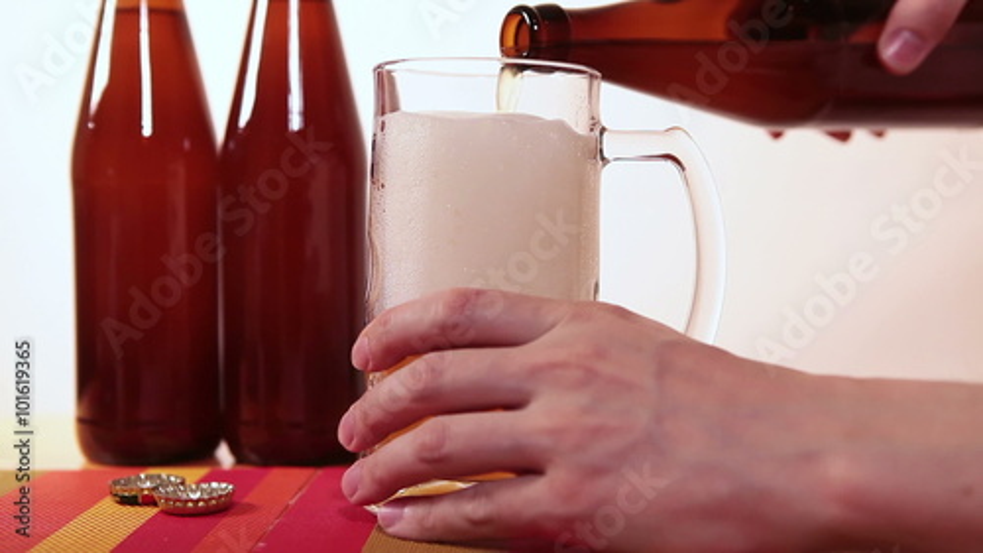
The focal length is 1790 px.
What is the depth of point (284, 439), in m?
0.79
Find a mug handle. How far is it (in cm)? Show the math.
Location: (700, 211)
Endpoints: (653, 132), (712, 341)
Size in pixels = √((712 − 653)² + (341 − 132)²) = 217 px
Actual size ≈ 8.7 cm
Depth = focal length × actual size / size in pixels = 1790 × 8.7 / 217 = 71.8 cm
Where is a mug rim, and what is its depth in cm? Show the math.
Location: (478, 63)
Endpoints: (376, 65), (600, 73)
Size in pixels = √((600 − 376)² + (73 − 65)²) = 224 px
Actual size ≈ 8.4 cm
Depth = focal length × actual size / size in pixels = 1790 × 8.4 / 224 = 67.1 cm
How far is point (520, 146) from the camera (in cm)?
65.5
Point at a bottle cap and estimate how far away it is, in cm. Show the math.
Location: (193, 498)
Endpoints: (156, 498), (234, 491)
Size in pixels = √((234 − 156)² + (498 − 491)²) = 78 px
Actual size ≈ 3.0 cm
Depth = focal length × actual size / size in pixels = 1790 × 3.0 / 78 = 68.8 cm
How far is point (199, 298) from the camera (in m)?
0.82
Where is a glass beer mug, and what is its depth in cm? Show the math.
Location: (510, 185)
Endpoints: (372, 154), (722, 229)
Size in pixels = √((722 − 372)² + (229 − 154)²) = 358 px
Actual size ≈ 13.2 cm
Depth = focal length × actual size / size in pixels = 1790 × 13.2 / 358 = 66.0 cm
